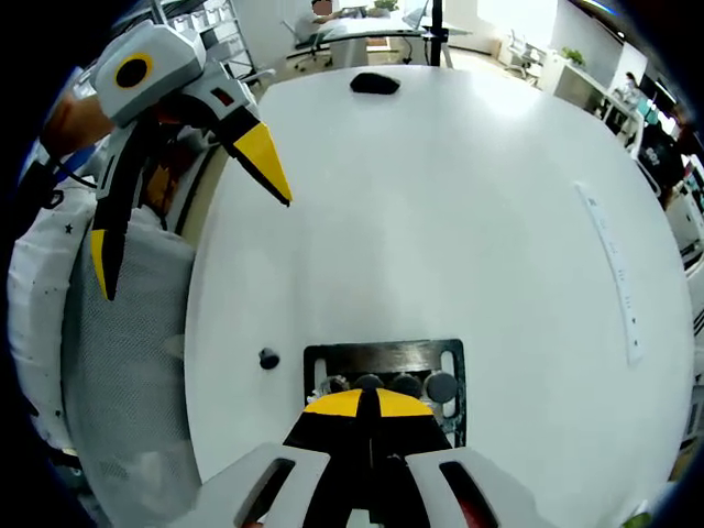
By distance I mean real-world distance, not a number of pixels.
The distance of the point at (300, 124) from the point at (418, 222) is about 0.273 m.
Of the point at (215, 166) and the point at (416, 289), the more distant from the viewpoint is the point at (215, 166).
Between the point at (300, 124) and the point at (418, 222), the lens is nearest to the point at (418, 222).
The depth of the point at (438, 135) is 0.282 m.
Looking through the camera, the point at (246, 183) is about 0.281 m away.
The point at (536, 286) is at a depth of 0.199 m.
